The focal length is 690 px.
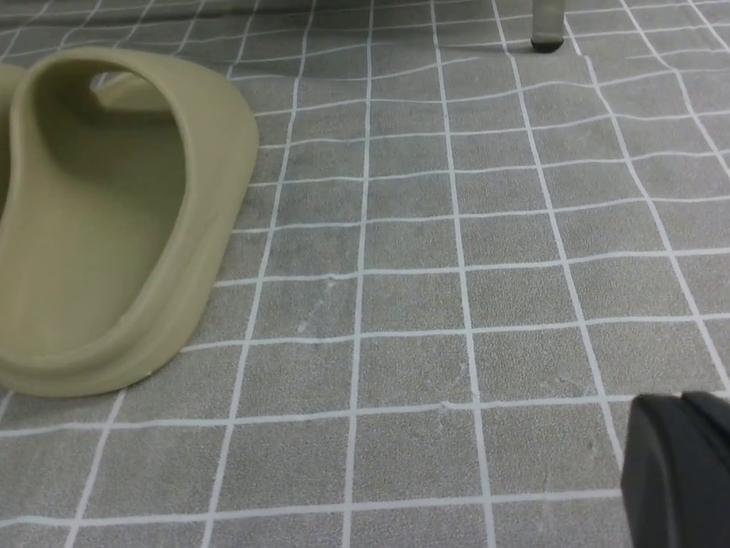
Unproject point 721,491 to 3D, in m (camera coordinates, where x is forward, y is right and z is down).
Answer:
(0.073, 0.038, 0.023)

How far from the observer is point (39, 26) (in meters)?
0.519

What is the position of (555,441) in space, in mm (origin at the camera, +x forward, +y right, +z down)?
(224, 62, 55)

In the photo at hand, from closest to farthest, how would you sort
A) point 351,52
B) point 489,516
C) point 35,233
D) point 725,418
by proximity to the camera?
point 725,418 → point 489,516 → point 35,233 → point 351,52

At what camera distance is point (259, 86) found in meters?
0.424

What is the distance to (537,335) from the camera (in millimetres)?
258

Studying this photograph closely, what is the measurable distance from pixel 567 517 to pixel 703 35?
13.39 inches

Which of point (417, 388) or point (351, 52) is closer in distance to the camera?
point (417, 388)

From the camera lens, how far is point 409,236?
1.010 feet

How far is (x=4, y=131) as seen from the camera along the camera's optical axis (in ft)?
1.007

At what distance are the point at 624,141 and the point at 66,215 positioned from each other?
267mm

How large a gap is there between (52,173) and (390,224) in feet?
0.500

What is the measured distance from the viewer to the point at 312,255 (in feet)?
1.000

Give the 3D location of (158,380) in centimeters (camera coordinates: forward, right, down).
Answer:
(26.1, -7.7, 4.0)

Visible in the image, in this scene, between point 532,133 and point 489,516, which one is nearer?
point 489,516

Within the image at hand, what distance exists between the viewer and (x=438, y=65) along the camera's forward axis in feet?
1.389

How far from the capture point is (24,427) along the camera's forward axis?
251mm

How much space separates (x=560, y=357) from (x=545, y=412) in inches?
1.01

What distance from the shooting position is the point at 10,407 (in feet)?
0.849

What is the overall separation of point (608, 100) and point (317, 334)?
0.220 m

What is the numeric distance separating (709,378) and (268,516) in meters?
0.156

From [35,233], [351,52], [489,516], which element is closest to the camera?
[489,516]

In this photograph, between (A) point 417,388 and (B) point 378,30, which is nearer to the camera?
(A) point 417,388
